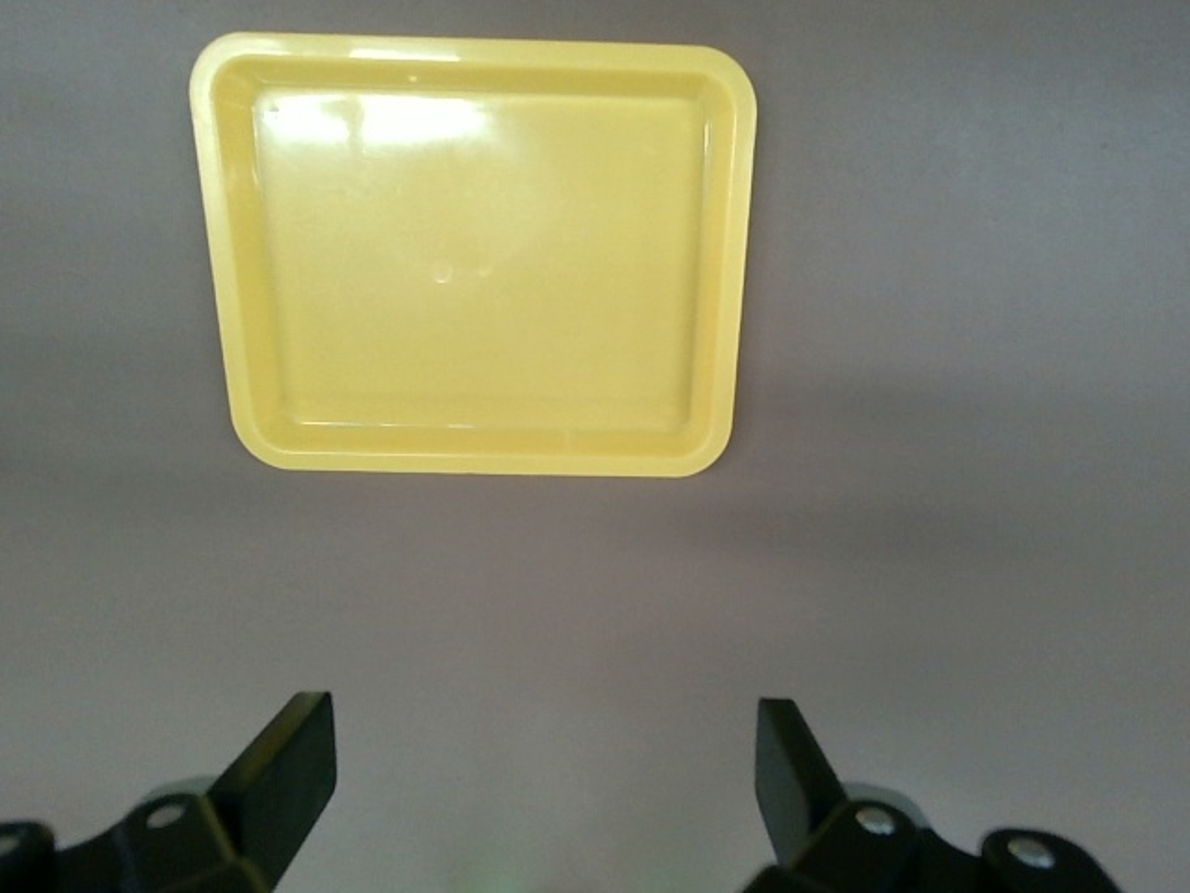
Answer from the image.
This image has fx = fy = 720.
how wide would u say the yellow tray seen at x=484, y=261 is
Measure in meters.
0.334 meters
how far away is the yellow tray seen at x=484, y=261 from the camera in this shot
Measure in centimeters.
47.5 centimeters
